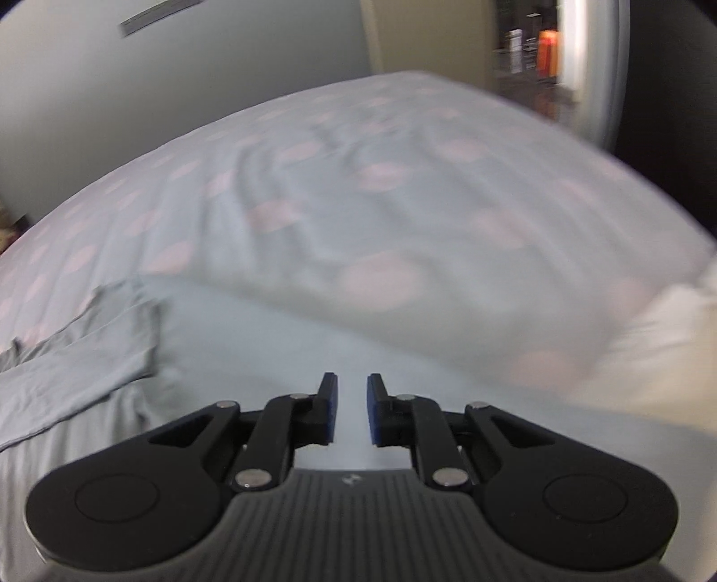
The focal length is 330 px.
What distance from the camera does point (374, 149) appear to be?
0.489 metres

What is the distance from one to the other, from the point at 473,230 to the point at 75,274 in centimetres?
61.8

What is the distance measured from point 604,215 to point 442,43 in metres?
1.644

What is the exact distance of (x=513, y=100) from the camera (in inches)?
82.61

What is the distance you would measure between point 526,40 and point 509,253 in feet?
11.773

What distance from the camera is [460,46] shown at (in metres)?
1.390

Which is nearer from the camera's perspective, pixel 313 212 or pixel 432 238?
pixel 432 238

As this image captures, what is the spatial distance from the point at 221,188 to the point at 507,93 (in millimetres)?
2785

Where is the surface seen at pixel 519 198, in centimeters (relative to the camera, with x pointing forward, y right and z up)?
(36.4, 20.4, 12.7)

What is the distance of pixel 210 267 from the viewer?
0.366 meters

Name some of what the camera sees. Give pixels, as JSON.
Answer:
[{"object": "pale pillow", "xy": [663, 349]}]

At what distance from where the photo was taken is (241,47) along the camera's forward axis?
1163 mm

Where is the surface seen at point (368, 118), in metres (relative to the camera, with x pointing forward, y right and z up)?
(0.592, 0.029, 0.361)

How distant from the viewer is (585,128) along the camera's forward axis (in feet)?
3.908

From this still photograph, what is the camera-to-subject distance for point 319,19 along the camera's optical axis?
1.167 m

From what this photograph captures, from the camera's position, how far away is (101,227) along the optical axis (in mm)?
524

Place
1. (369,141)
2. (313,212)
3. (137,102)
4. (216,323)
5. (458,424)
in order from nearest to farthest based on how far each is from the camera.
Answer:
(458,424) → (216,323) → (313,212) → (369,141) → (137,102)

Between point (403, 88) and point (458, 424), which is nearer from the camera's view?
point (458, 424)
